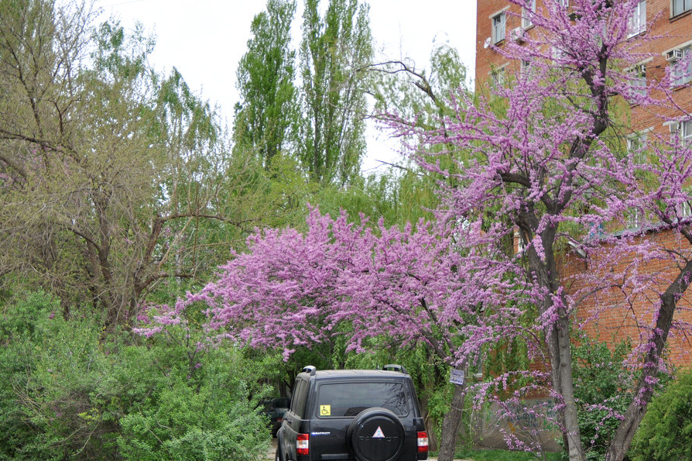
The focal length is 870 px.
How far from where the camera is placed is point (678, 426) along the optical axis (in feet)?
55.5

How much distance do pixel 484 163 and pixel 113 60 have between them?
29.7 metres

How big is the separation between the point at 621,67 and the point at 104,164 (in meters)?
10.3

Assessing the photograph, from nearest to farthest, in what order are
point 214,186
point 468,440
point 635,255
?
point 635,255 → point 468,440 → point 214,186

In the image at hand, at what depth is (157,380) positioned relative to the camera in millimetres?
11822

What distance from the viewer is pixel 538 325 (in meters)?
12.3

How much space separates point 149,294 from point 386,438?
997cm

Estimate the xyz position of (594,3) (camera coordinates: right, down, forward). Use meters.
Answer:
(3.19, -2.90, 11.25)

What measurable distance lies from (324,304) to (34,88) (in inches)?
317

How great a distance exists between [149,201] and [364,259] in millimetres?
6845

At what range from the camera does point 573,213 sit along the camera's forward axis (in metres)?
15.0

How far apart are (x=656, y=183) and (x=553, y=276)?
2.04m

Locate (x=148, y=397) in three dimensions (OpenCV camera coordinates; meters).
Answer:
(-2.67, 2.26, 11.75)

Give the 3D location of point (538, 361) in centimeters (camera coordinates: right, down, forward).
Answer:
(500, 340, 2258)

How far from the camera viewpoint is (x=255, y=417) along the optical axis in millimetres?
11677

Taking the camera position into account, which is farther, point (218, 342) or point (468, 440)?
point (468, 440)

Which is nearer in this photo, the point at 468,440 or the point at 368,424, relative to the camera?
the point at 368,424

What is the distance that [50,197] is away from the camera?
17005 mm

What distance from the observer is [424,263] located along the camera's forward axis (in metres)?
14.8

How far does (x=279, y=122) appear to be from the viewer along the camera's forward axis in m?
39.9

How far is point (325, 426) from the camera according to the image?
11.8 metres

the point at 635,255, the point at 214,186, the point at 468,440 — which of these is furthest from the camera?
the point at 214,186
